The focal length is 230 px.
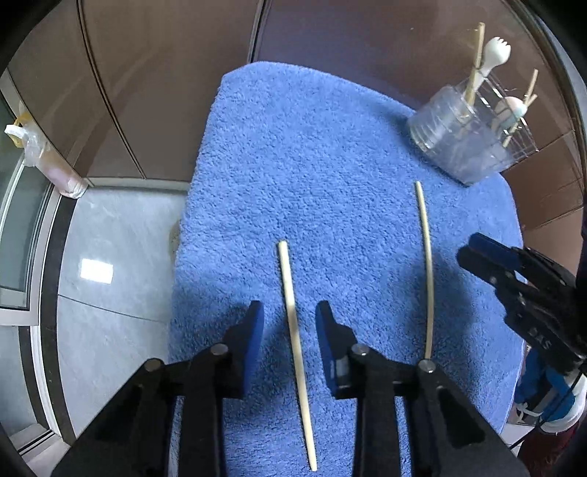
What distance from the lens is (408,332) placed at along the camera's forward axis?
0.165m

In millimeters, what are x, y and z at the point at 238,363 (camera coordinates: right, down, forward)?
(-19, 42, 72)

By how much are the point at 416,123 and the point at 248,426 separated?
1.093 feet

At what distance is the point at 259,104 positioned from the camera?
18.2cm

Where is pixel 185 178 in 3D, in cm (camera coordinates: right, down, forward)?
(-26.5, -17.3, 50.6)

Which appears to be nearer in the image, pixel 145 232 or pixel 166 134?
pixel 166 134

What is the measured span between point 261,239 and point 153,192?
599 millimetres

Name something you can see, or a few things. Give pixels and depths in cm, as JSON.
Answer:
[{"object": "blue towel", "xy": [330, 176], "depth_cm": 18.0}]

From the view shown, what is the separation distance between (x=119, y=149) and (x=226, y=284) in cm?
46.5

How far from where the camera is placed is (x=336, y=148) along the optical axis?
190mm

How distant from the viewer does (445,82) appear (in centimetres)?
19.5

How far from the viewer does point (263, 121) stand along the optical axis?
178mm

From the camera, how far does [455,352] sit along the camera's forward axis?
0.175 m

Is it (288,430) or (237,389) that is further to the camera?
(288,430)

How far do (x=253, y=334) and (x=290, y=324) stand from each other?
0.180 ft

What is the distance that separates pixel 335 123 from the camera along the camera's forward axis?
0.198m

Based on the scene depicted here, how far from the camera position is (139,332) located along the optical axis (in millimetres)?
482
